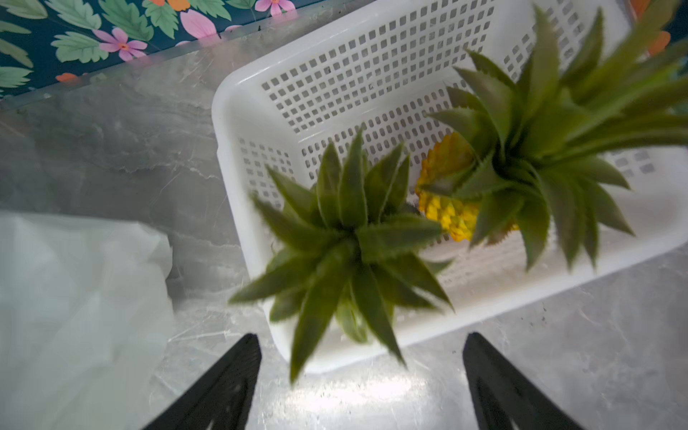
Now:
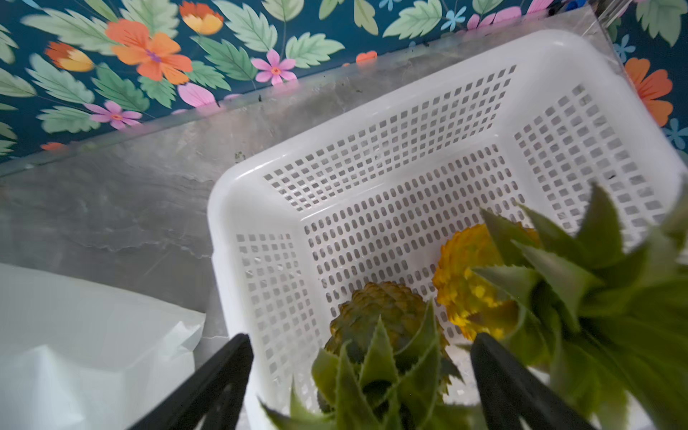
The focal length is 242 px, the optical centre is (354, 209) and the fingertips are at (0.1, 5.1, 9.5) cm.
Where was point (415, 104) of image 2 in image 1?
[403, 13]
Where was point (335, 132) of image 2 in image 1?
[327, 40]
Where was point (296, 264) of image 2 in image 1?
[293, 180]
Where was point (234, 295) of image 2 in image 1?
[237, 181]
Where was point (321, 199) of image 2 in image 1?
[317, 120]
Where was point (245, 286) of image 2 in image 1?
[246, 179]
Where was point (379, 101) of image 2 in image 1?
[368, 8]
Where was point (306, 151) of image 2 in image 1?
[300, 59]
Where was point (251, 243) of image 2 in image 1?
[251, 148]
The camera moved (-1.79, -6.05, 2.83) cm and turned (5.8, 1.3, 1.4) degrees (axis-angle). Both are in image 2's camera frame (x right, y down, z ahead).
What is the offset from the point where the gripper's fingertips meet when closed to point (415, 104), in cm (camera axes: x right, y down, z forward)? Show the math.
Match in image 1: (403, 13)
Lens distortion: small, but non-square pixels can throw off triangulation
Estimated depth ~ 21.0 cm
Right of the camera ~ 5.3 cm
Down from the camera ~ -8.5 cm
From the fingertips = (right, down, depth) - fingertips = (5.3, -8.5, 21.0) - (0.1, 5.1, 9.5) = (5.2, -13.6, 11.5) cm
Would the fingertips close on that exact spot? no
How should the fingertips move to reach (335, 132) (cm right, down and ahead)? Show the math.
Match in image 1: (327, 40)
Lens distortion: small, but non-square pixels can throw off triangulation
Estimated depth ~ 20.7 cm
Right of the camera ~ -1.6 cm
Down from the camera ~ -6.2 cm
From the fingertips = (right, down, depth) - fingertips = (-1.6, -6.2, 20.7) - (0.1, 5.1, 9.5) = (-1.7, -11.3, 11.2) cm
Would the fingertips close on that exact spot? no
